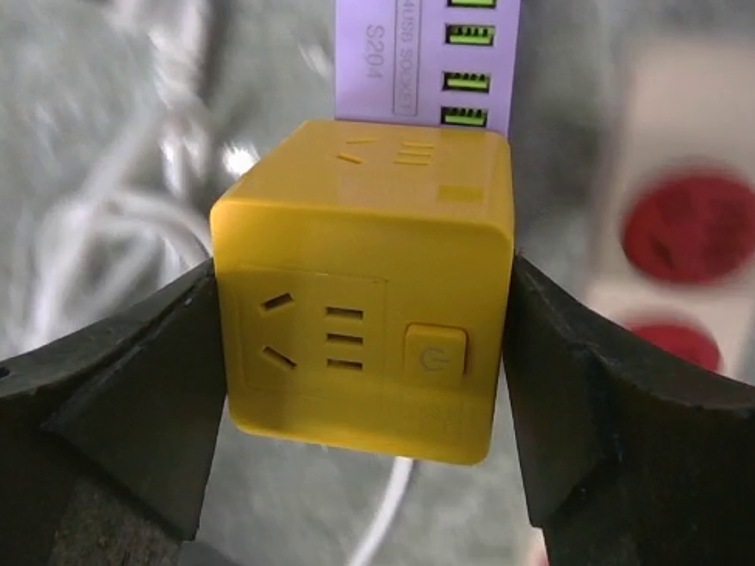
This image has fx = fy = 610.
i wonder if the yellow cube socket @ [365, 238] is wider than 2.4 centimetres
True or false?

true

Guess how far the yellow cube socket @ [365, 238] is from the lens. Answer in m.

Roughly 0.113 metres.

